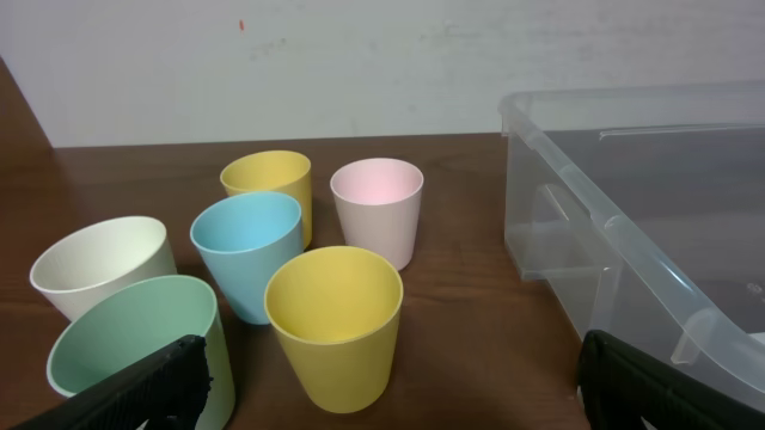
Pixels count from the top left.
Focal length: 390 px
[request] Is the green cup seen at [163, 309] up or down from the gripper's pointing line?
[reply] Down
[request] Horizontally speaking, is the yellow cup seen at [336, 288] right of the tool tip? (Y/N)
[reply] N
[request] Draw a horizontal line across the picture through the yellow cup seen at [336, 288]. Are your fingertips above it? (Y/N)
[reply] N
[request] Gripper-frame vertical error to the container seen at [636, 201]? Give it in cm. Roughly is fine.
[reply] 9 centimetres down
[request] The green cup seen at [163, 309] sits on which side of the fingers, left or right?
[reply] Left
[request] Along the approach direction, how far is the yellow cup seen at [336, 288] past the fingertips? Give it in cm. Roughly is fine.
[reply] 14 centimetres
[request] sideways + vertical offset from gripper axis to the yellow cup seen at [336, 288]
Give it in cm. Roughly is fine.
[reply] 3 centimetres to the left, then 8 centimetres down
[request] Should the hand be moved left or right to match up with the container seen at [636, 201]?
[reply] Right
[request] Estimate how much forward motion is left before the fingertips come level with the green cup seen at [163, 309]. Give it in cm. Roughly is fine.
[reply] 11 centimetres
